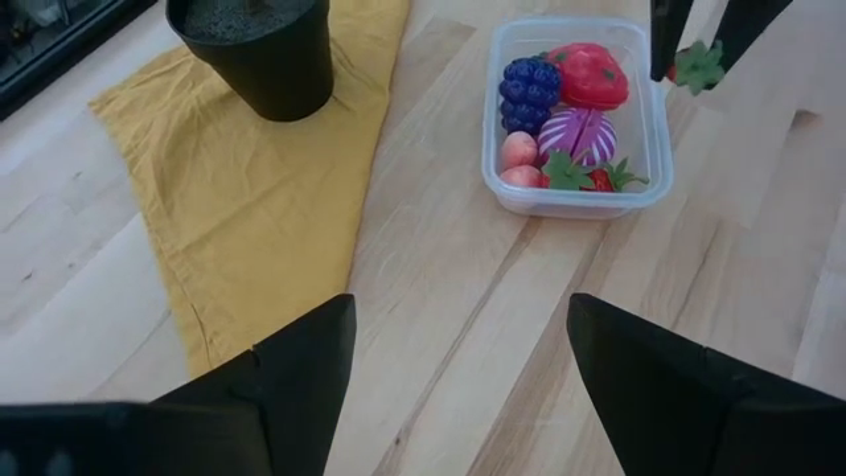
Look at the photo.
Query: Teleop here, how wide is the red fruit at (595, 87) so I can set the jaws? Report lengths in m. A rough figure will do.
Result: 0.05 meters.
